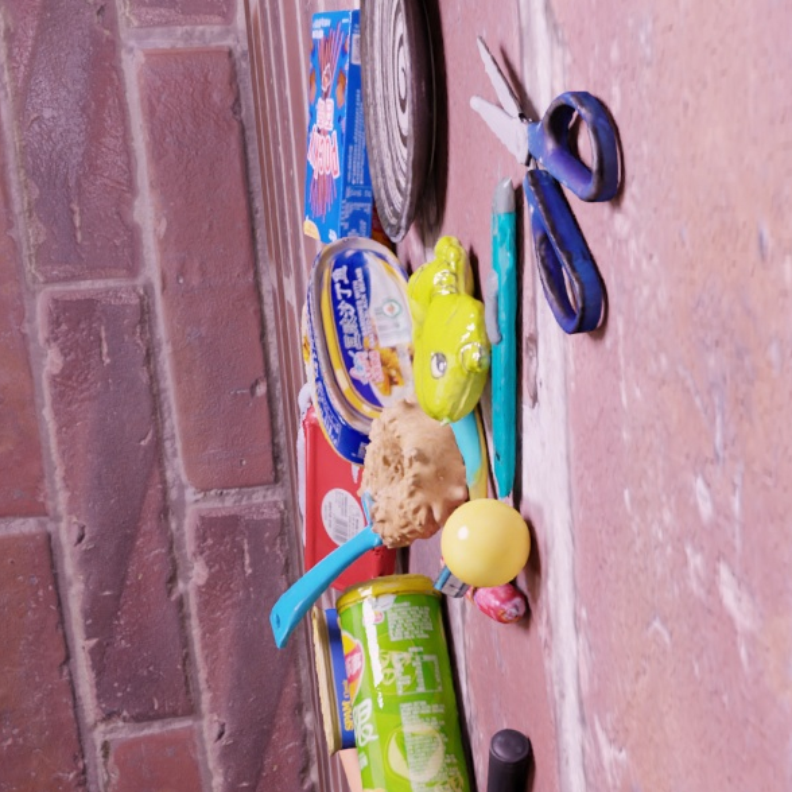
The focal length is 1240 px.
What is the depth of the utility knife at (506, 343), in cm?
54.8
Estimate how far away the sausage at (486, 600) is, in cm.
64.3
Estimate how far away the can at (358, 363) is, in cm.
79.2
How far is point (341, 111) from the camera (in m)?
0.842
